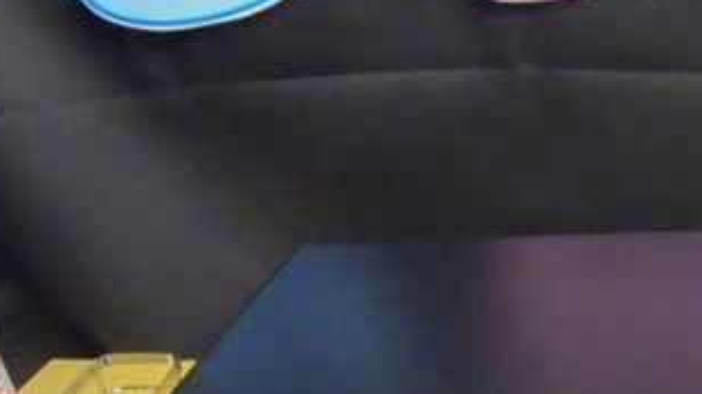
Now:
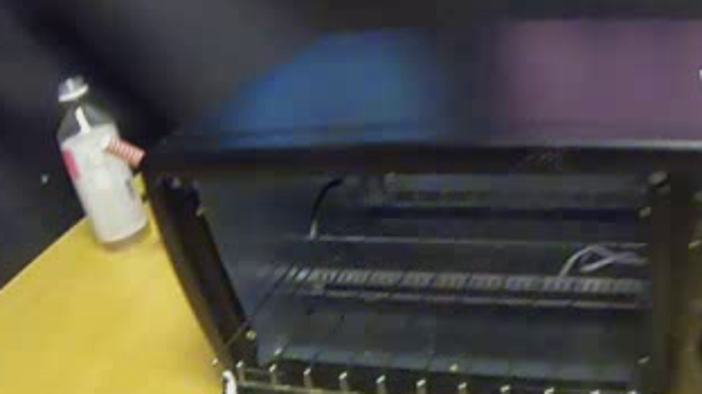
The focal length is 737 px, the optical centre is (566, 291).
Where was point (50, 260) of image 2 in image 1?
out of view
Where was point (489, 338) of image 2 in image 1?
out of view
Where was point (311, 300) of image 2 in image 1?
out of view
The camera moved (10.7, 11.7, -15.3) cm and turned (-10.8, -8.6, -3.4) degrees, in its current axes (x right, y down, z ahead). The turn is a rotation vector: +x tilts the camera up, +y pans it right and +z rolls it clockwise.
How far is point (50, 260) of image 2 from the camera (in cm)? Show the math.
Match in image 1: out of view, so can't triangulate
Depth ≈ 63.0 cm
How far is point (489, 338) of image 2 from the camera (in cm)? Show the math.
Match in image 1: out of view, so can't triangulate
Depth ≈ 44.2 cm
